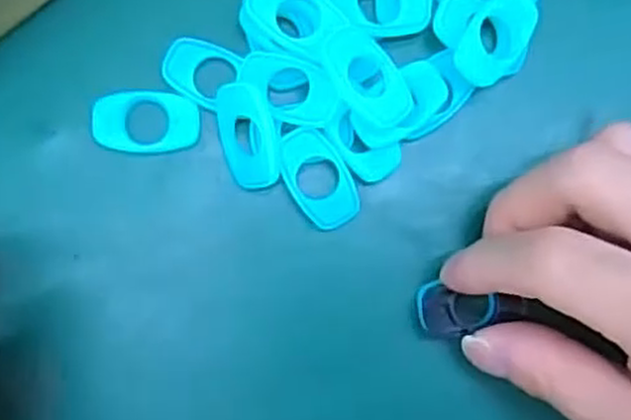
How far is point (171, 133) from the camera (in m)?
0.238
